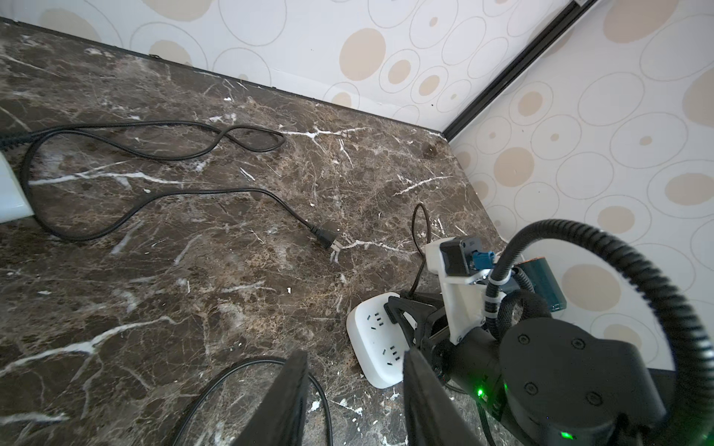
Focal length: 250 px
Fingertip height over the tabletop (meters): 0.220
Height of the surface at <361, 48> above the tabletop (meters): 0.107
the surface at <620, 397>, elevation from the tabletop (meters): 0.251
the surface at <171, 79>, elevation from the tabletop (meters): 0.000
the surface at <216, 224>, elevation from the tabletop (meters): 0.000
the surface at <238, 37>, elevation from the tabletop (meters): 0.047
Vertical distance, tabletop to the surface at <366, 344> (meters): 0.032
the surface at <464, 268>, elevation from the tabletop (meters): 0.180
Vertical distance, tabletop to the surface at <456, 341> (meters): 0.140
